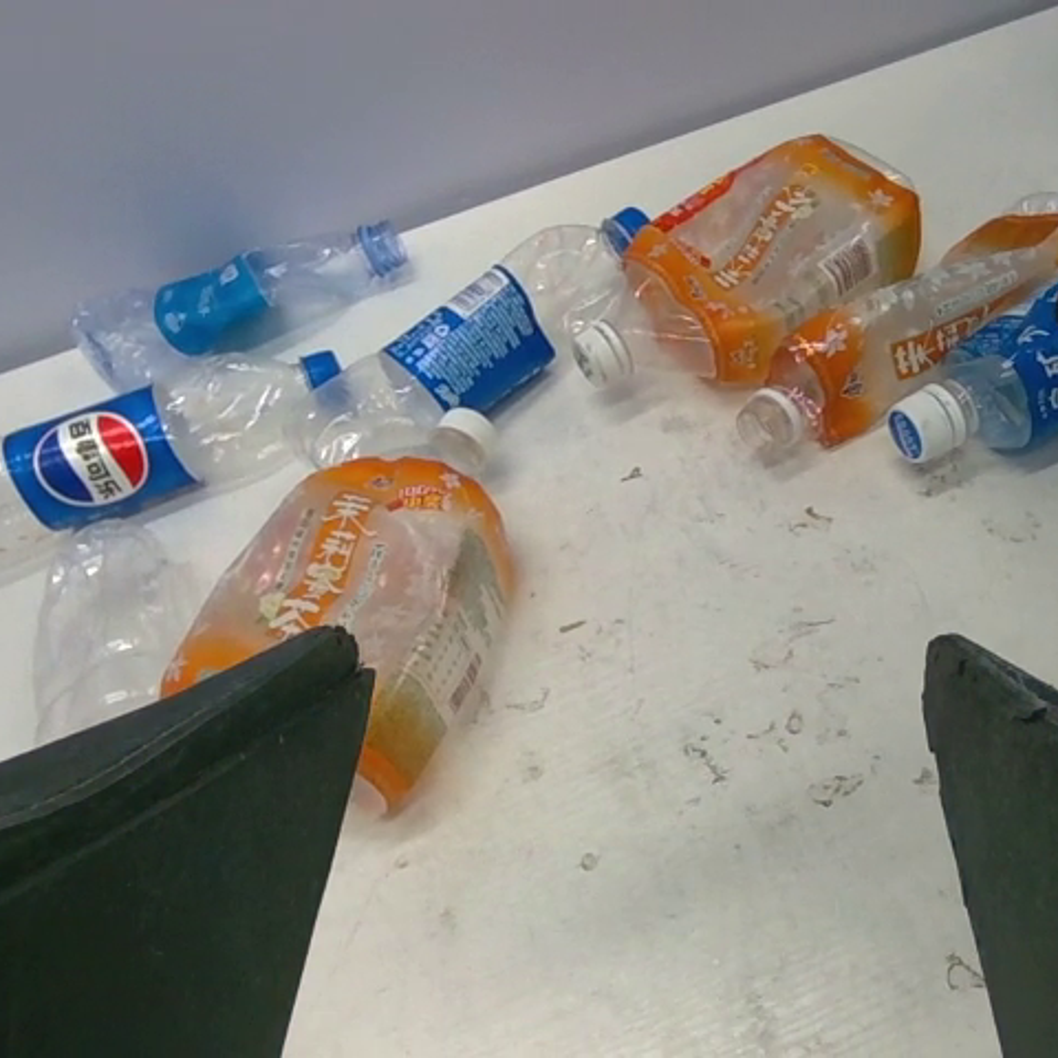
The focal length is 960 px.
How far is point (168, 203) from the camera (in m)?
0.581
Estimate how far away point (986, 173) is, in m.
0.594
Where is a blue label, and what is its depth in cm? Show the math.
Pixel: (95, 468)
Edge pixels: (20, 491), (168, 440)
Size in the image = √((168 − 20)² + (491 − 440)²) = 157 px
True size ≈ 7.6 cm
Depth = focal length × true size / size in the image = 960 × 7.6 / 157 = 46.5 cm
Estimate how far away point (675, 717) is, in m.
0.404
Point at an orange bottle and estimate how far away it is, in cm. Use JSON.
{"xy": [854, 358], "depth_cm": 45.2}
